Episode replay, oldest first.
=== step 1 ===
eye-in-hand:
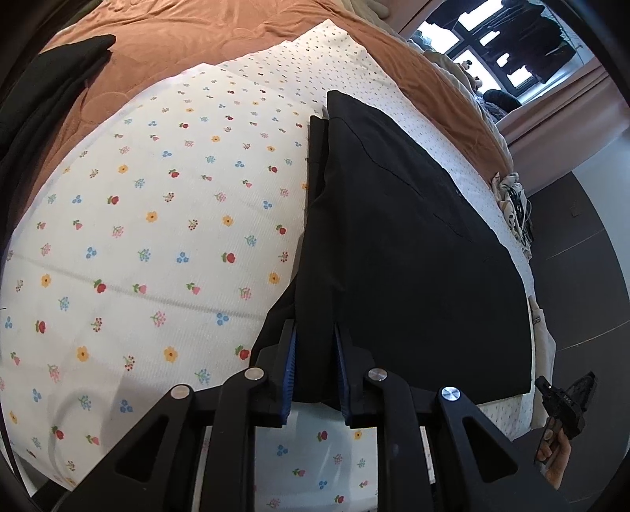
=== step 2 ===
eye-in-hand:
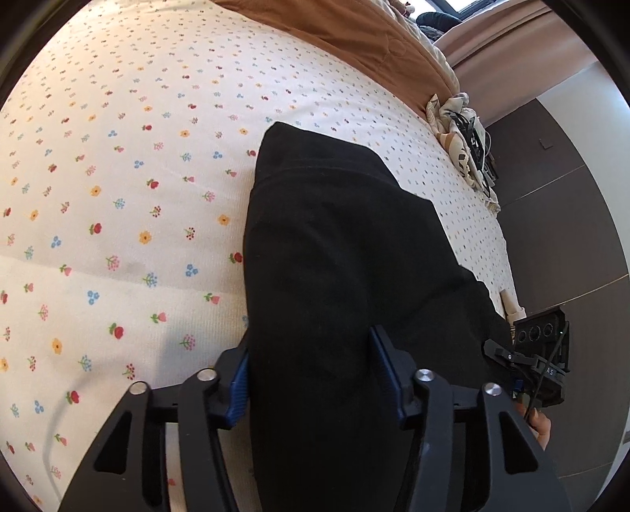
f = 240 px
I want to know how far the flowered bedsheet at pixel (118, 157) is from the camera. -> The depth is 10.5 centimetres.
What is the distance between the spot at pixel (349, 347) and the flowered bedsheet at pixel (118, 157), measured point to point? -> Around 17.6 centimetres, point to point.
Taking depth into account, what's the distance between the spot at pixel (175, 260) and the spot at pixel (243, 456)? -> Somewhere around 11.1 centimetres.
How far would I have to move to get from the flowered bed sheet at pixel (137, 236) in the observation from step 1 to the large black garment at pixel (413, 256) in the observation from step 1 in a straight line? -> Roughly 21.3 centimetres in a straight line.
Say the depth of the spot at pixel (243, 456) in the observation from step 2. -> The spot at pixel (243, 456) in the observation from step 2 sits about 9.5 centimetres away.
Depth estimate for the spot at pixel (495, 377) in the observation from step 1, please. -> Around 22.5 centimetres.
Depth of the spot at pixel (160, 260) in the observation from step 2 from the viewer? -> I'd estimate 10.9 centimetres.
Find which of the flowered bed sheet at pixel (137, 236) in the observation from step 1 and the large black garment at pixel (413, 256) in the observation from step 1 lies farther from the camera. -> The large black garment is the farther one.
